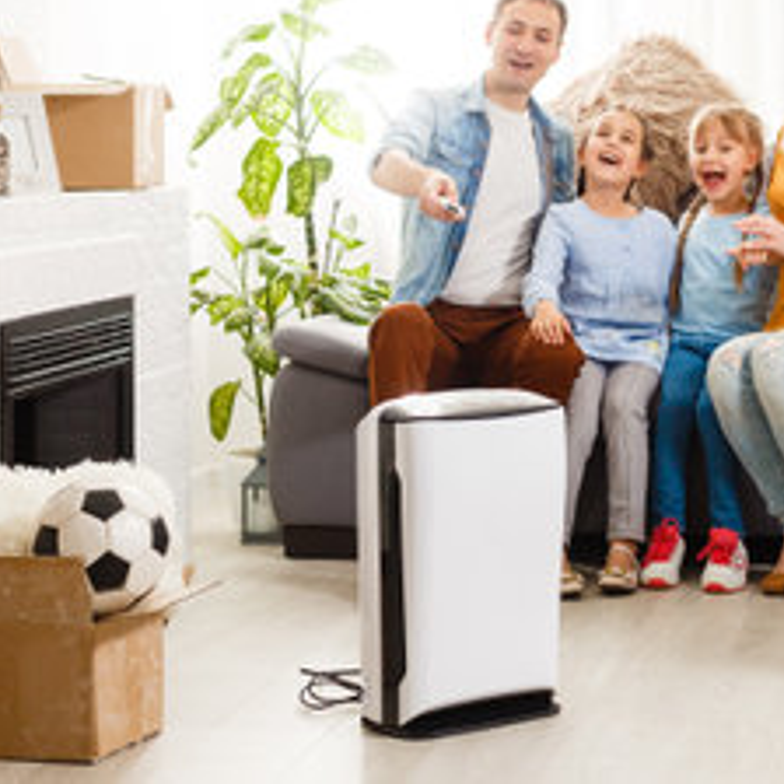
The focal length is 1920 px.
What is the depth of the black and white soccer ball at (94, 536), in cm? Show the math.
Edge pixels: (32, 547), (173, 547)
Real size ≈ 19.4 cm
Size in pixels = 173 − 32 = 141 px
Depth = focal length × real size ÷ size in pixels = 1920 × 19.4 ÷ 141 = 264.2 cm
